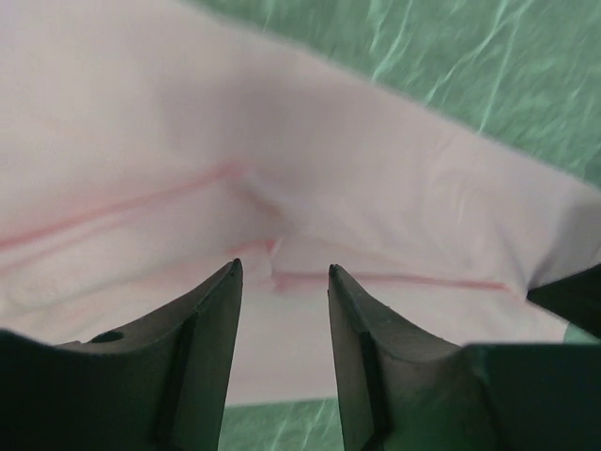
depth at pixel (x=346, y=417):
9 centimetres
the pink cloth at (x=376, y=188) camera range:
26 centimetres
pixel (x=403, y=191) depth:
27 centimetres
